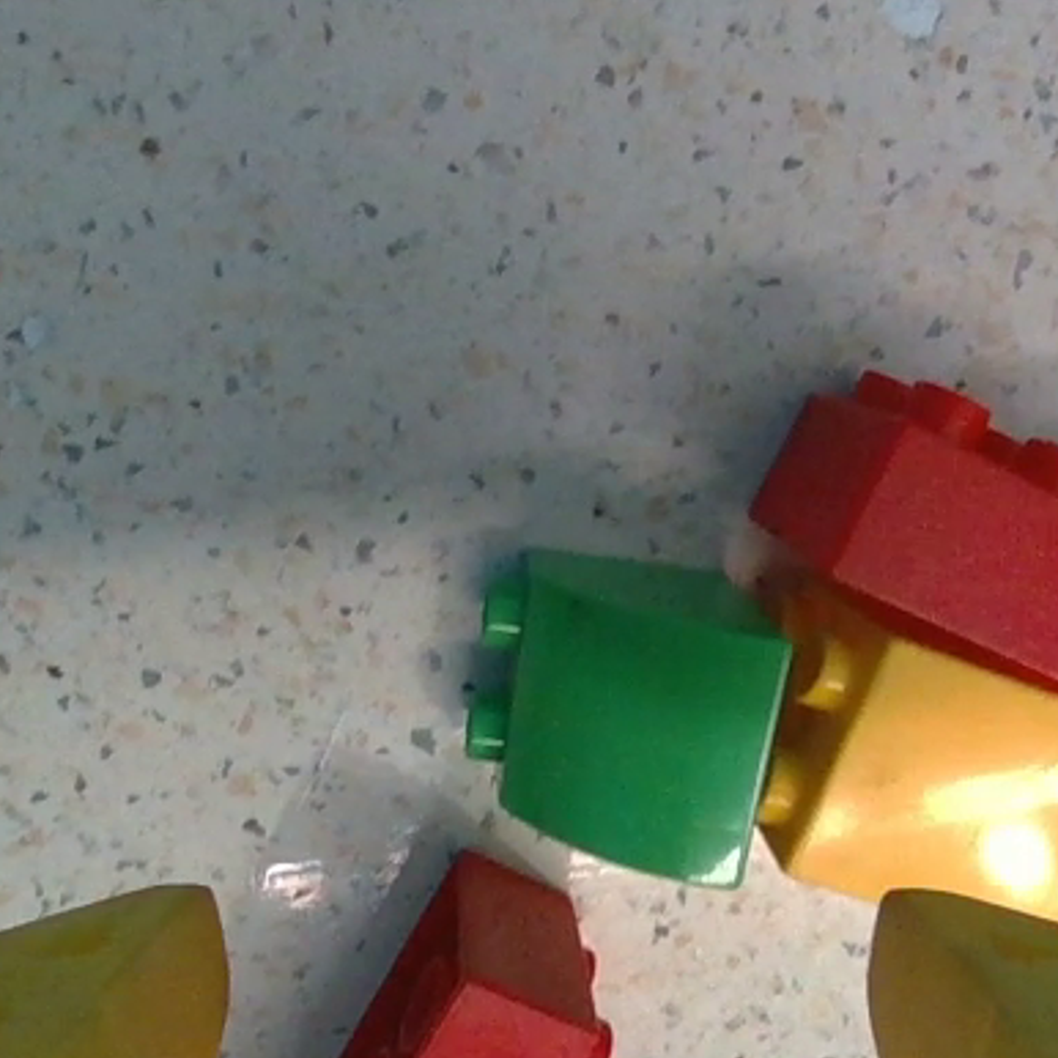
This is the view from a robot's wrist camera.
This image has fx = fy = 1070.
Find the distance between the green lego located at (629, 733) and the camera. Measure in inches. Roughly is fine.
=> roughly 5in
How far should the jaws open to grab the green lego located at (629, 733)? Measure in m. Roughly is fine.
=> roughly 0.03m
